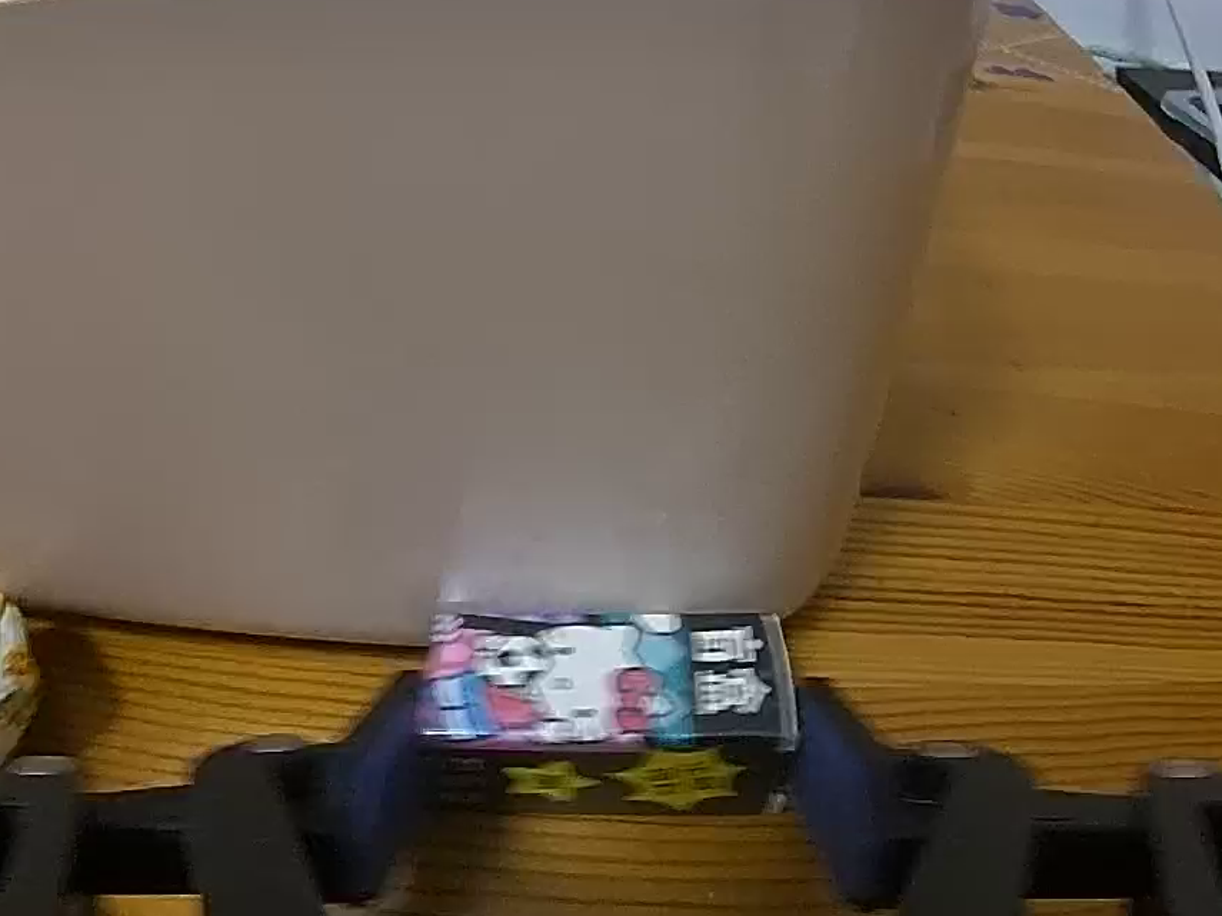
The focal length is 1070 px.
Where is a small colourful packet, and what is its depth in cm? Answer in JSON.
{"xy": [570, 713], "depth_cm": 13.0}
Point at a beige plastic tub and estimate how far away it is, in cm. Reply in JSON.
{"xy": [333, 216], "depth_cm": 10.9}
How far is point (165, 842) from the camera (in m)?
0.084
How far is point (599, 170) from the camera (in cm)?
10.7
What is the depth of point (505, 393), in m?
0.127
